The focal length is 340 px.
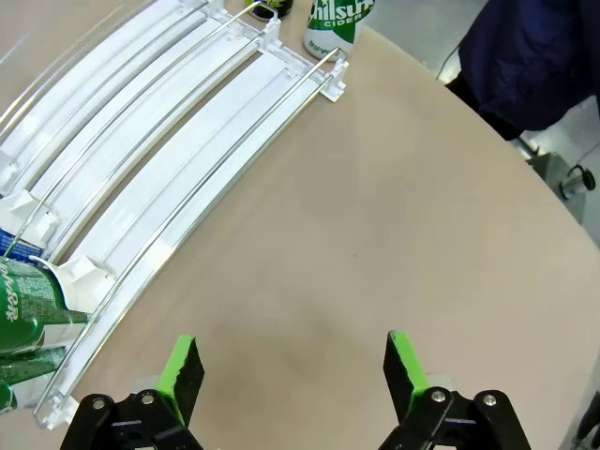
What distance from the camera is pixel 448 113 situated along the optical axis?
1.058ft

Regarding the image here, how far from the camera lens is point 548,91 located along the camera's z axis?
48.0cm

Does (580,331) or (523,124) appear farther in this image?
(523,124)

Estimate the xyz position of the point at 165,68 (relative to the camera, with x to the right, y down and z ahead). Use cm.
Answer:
(-11.9, -14.5, 26.2)

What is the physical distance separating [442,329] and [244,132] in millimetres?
238

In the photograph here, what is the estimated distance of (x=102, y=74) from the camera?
26.1 centimetres

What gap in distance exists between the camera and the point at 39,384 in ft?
0.576

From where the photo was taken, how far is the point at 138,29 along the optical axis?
276 mm

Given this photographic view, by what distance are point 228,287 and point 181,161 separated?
0.348 ft

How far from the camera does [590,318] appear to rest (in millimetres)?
314

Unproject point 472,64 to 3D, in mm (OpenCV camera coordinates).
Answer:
(357, -351, 589)

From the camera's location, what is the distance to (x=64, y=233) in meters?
0.228

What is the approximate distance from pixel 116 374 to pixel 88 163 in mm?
172

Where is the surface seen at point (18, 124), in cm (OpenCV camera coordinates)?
(-27.4, -10.6, 23.8)

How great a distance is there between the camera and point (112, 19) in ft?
0.928

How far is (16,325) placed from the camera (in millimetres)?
120

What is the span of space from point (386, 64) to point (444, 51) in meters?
1.598

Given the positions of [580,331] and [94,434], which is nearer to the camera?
[94,434]

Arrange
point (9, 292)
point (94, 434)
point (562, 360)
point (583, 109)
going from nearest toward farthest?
point (94, 434)
point (9, 292)
point (562, 360)
point (583, 109)

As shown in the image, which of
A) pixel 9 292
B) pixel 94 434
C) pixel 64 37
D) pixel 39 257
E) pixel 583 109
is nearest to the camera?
pixel 94 434

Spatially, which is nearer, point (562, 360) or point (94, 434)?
point (94, 434)

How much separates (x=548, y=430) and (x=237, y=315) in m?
0.379

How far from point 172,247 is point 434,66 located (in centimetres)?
168.9
